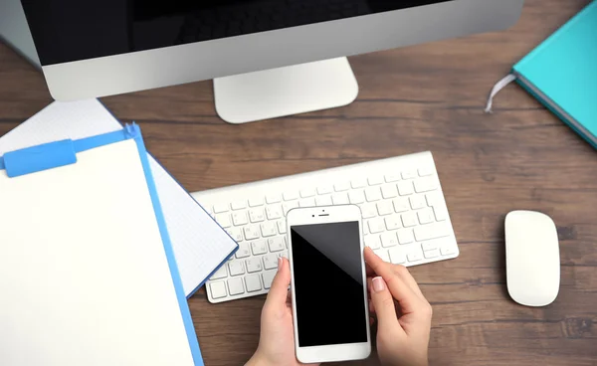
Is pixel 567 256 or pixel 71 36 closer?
pixel 71 36

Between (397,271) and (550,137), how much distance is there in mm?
319

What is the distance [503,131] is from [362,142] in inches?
8.0

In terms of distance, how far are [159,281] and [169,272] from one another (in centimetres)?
2

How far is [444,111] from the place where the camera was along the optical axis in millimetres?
848

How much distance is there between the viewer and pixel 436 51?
89 centimetres

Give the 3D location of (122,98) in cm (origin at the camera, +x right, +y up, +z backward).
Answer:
(-25, 12, -84)

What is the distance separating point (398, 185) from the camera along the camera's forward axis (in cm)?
78

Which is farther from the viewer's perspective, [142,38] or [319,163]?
[319,163]

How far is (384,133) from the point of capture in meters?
0.83

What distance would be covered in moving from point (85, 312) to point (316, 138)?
0.37 m

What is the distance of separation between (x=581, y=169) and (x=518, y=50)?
205mm

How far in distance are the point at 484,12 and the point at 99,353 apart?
2.02 feet

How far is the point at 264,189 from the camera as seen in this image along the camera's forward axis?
2.53 ft

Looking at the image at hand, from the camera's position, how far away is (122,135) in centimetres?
74

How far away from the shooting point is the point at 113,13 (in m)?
0.62

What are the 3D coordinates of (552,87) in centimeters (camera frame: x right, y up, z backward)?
(36, 14, -84)

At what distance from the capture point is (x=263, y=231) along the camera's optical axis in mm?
753

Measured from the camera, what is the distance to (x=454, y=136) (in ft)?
2.73

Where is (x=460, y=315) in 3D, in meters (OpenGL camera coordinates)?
(0.20, -0.17, -0.73)
